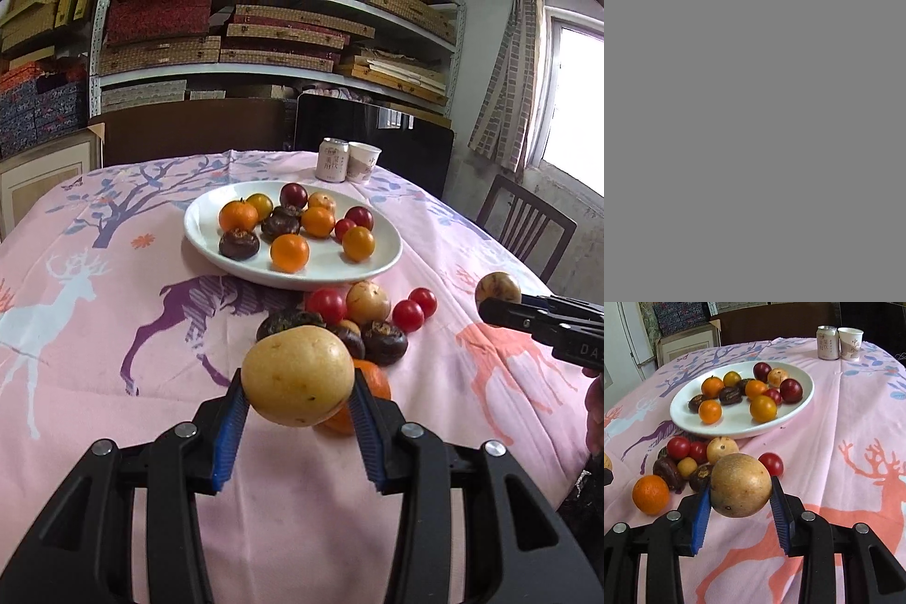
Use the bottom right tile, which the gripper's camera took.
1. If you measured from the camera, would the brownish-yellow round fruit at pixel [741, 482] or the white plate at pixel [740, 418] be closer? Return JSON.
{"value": "brownish-yellow round fruit"}
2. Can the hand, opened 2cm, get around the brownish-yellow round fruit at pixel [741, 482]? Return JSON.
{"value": false}
